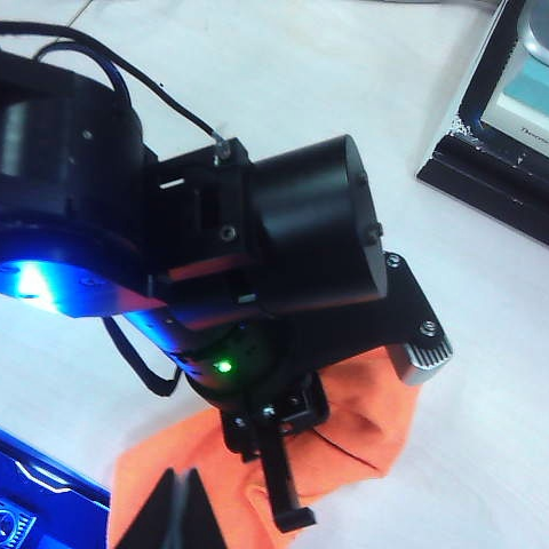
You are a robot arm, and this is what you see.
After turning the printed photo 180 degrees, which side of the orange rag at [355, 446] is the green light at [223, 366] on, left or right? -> right
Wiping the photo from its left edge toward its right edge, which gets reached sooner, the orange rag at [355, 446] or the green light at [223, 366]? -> the green light
